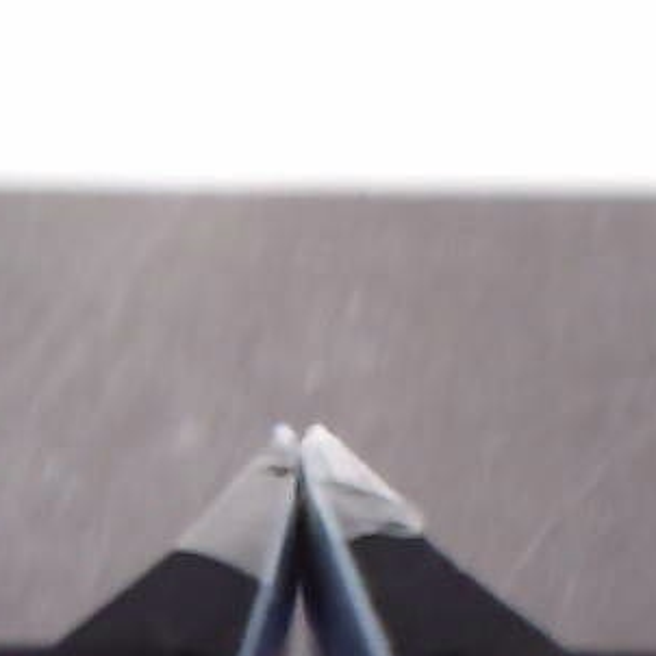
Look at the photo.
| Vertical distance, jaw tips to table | 0.254 metres. |
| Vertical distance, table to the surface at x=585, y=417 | 0.000 metres. |
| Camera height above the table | 0.341 metres. |
